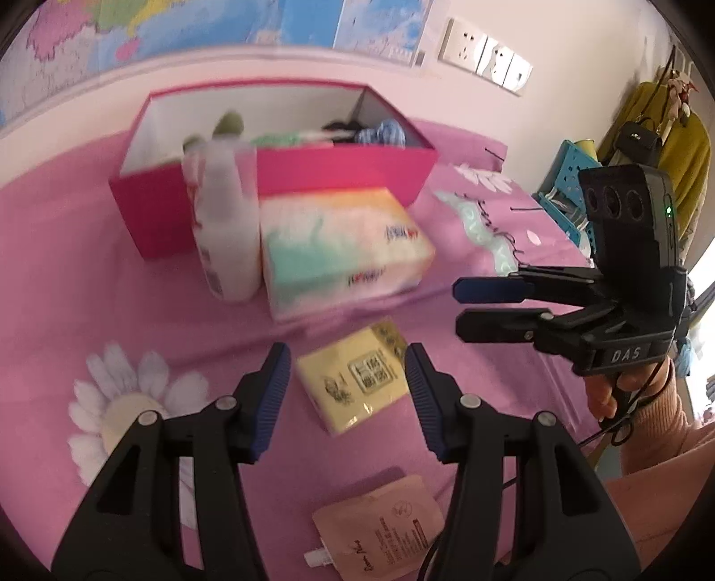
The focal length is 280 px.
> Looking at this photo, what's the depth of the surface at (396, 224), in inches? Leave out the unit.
8.2
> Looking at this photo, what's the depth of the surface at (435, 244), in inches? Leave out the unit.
11.4
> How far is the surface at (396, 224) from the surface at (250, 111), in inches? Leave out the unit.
9.5
